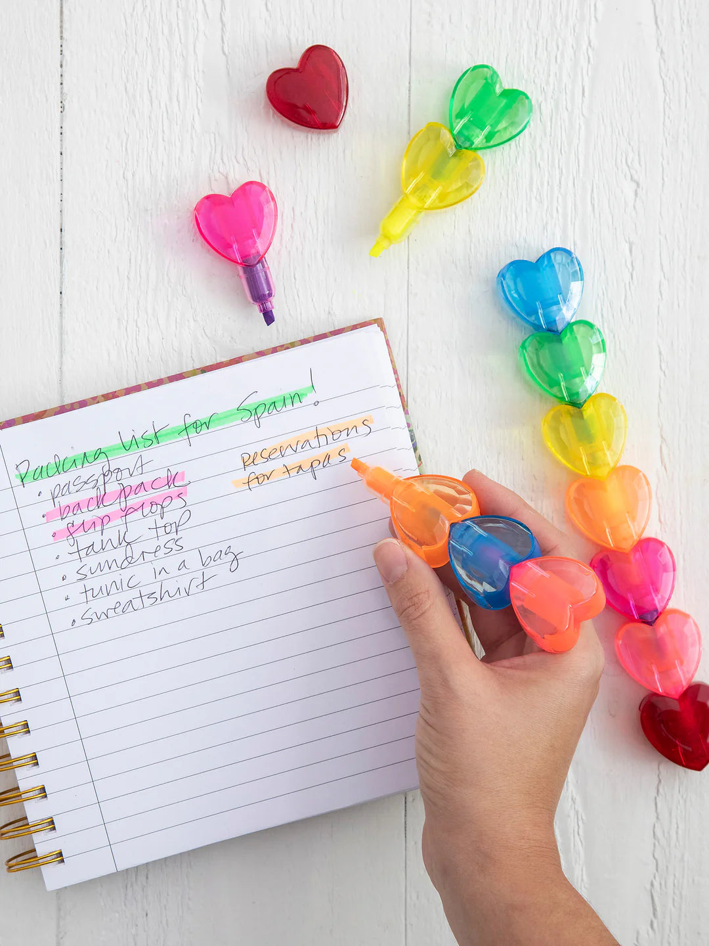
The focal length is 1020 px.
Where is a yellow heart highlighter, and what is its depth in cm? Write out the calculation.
Position in the image: (430, 180)
Opposite edges: (373, 255), (455, 142)
Size in the image = sqrt((455 - 373)**2 + (255 - 142)**2) = 140 px
True size ~ 5.5 cm
Depth = focal length * true size / size in the image = 1020 * 5.5 / 140 = 40.1 cm
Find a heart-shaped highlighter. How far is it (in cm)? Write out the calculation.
Position in the image: (554, 600)
Opposite edges: (537, 558), (573, 645)
Size in the image = sqrt((573 - 537)**2 + (645 - 558)**2) = 94 px
True size ~ 3.2 cm
Depth = focal length * true size / size in the image = 1020 * 3.2 / 94 = 34.7 cm
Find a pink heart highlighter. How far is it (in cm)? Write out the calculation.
Position in the image: (242, 236)
Opposite edges: (231, 196), (268, 324)
Size in the image = sqrt((268 - 231)**2 + (324 - 196)**2) = 133 px
True size ~ 5.3 cm
Depth = focal length * true size / size in the image = 1020 * 5.3 / 133 = 40.6 cm
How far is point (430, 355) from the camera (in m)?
0.414
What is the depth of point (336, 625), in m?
0.402
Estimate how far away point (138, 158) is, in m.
0.413
